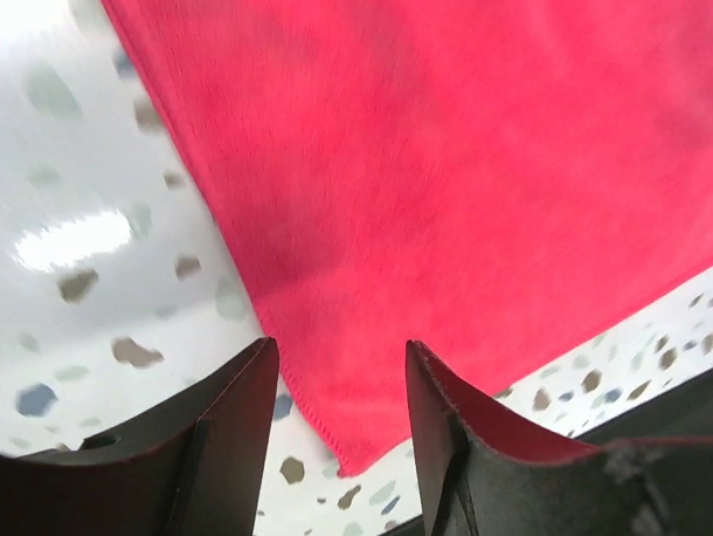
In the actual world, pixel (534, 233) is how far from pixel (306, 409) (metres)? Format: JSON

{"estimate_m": 0.143}

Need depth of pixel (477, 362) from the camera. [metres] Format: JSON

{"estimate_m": 0.253}

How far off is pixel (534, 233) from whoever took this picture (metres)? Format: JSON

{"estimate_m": 0.225}

